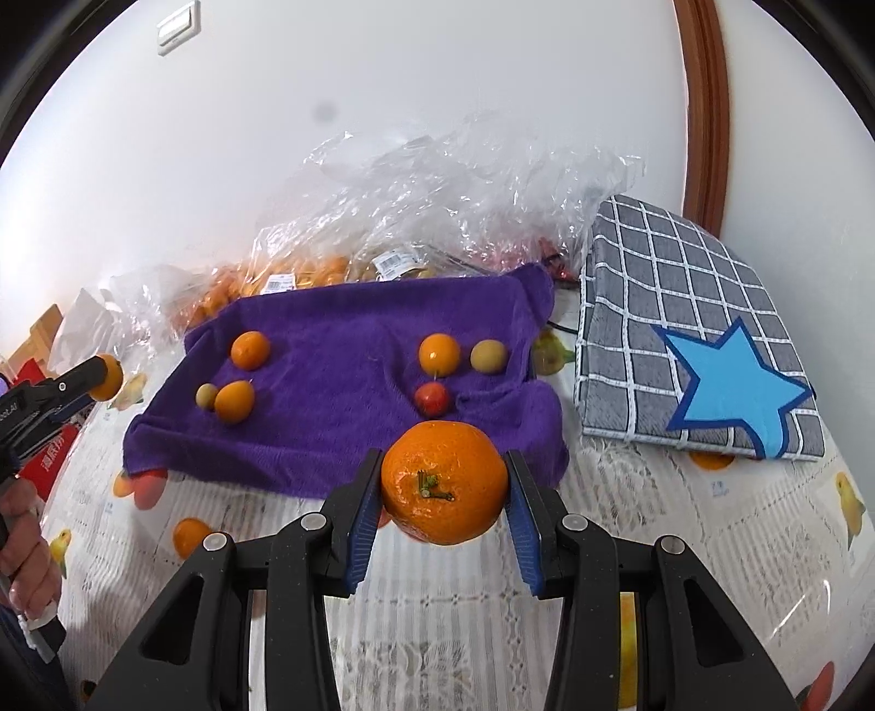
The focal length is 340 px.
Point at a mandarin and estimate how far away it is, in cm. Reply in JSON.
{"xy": [442, 475], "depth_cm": 9.5}
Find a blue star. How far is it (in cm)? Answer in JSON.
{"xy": [733, 388], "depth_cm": 18.8}
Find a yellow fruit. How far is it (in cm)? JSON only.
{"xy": [235, 401], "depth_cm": 23.3}
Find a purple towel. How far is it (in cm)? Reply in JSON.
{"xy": [342, 373], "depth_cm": 27.8}
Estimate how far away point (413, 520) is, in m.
0.093
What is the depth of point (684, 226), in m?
0.308
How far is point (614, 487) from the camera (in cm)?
17.8
